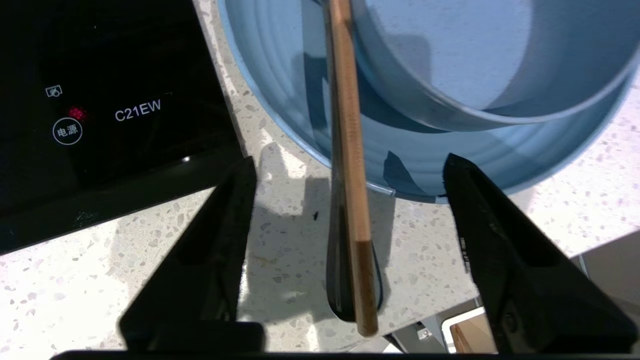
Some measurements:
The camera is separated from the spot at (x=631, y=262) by 51.4 cm.
